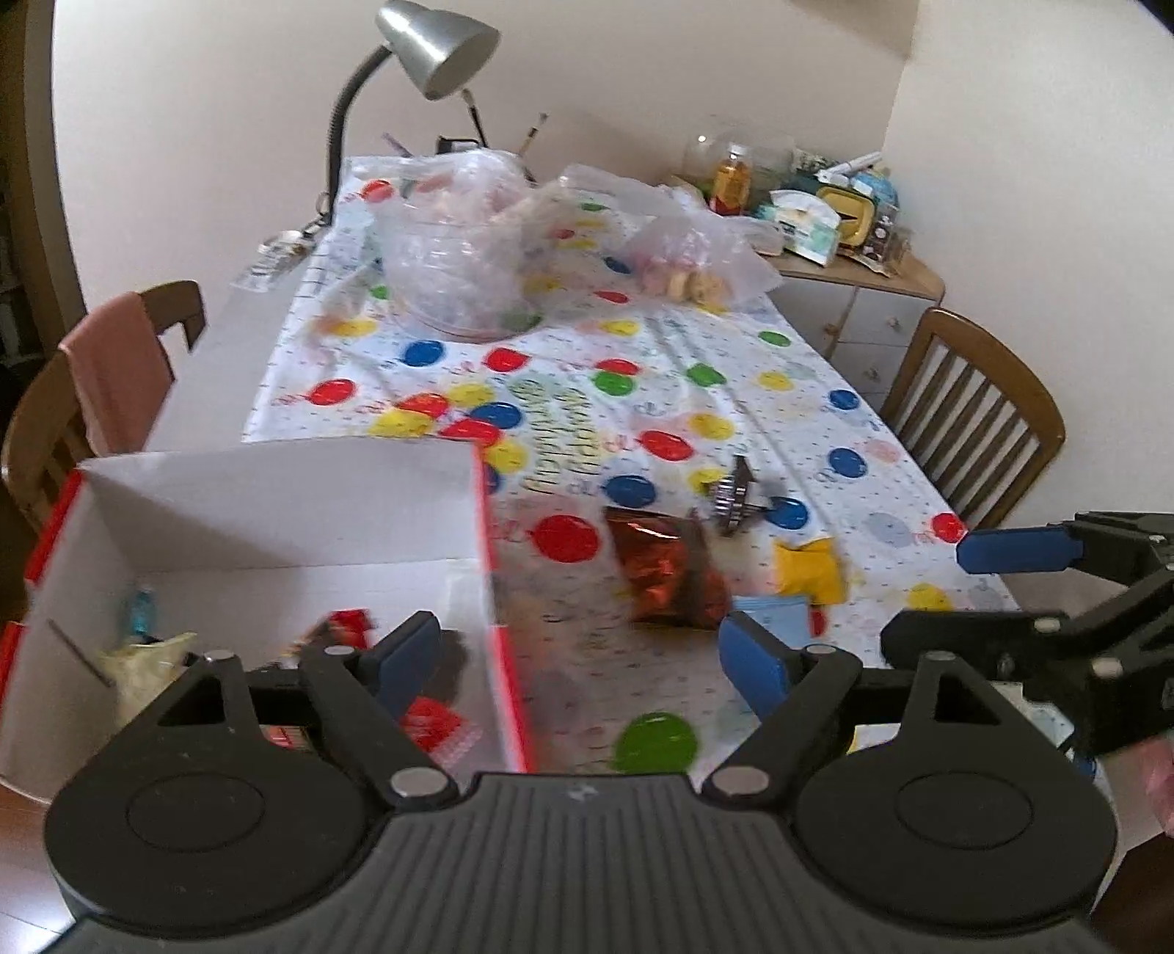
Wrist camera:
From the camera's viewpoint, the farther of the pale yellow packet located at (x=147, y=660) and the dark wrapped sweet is the dark wrapped sweet.
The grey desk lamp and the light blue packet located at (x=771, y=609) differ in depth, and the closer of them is the light blue packet.
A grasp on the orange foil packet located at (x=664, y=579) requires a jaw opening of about 6.0 cm.
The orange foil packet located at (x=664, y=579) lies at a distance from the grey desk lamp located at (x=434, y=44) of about 69.7 cm.
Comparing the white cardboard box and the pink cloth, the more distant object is the pink cloth.
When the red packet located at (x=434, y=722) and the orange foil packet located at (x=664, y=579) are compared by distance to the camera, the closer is the red packet.
